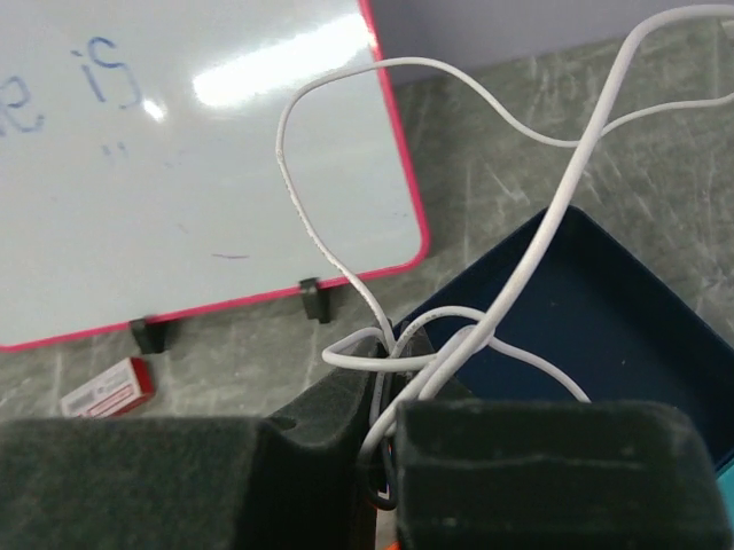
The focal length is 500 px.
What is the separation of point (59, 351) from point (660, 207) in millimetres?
536

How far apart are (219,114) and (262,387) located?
0.692 feet

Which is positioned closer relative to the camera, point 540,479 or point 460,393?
point 540,479

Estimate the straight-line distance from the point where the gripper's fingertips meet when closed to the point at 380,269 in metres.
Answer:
0.227

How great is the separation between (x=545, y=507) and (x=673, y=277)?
0.383 meters

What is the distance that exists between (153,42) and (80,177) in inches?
4.73

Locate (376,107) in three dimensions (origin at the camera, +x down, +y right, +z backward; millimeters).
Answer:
(-112, 7, -331)

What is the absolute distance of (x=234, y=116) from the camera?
1.161ft

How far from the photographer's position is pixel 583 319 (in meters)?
0.352

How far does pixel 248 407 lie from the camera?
40.9 cm

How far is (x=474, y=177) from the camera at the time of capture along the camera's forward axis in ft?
1.381

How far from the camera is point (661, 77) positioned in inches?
15.82

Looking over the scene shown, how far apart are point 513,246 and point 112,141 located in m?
0.300

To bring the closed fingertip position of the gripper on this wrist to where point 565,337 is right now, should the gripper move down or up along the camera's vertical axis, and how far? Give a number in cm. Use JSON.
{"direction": "down", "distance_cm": 2.8}

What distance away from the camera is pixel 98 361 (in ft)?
1.531

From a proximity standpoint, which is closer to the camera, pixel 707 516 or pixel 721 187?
pixel 707 516

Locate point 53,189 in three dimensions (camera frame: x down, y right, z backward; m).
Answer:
(-0.066, -0.239, -0.406)

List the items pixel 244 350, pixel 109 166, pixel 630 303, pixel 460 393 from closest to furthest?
pixel 460 393 < pixel 630 303 < pixel 109 166 < pixel 244 350

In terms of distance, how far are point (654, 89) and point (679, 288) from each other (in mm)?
180

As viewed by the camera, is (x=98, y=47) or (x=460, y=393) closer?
(x=460, y=393)

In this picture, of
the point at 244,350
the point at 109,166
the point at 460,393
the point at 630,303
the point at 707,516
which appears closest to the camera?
the point at 707,516

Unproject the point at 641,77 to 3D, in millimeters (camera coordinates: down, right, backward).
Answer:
(-173, 239, -407)

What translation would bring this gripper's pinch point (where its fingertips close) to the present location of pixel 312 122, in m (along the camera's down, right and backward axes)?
(-0.122, -0.047, -0.195)

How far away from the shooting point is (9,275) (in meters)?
0.447

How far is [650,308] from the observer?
1.046 ft

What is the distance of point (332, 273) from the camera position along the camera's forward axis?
1.258 ft

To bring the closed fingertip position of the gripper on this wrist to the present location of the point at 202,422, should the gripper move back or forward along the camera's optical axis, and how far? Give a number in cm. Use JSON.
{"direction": "back", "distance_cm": 11.4}
